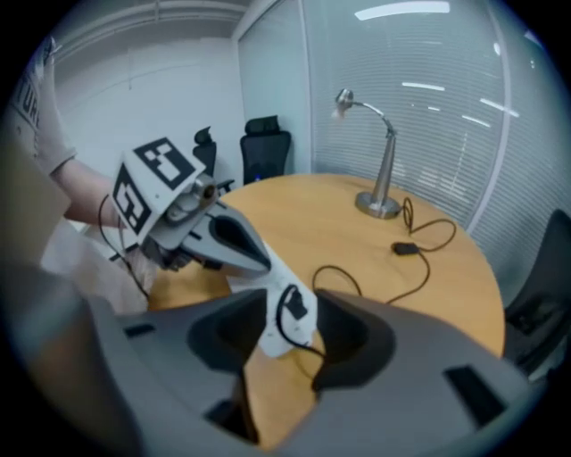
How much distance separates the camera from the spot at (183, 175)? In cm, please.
about 10.9 centimetres
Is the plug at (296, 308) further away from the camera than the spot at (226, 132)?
nope
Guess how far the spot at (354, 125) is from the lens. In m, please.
about 0.623 metres
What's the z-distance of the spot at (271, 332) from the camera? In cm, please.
about 13.7 centimetres
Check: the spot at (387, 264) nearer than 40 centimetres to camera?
yep
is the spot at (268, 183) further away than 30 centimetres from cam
yep
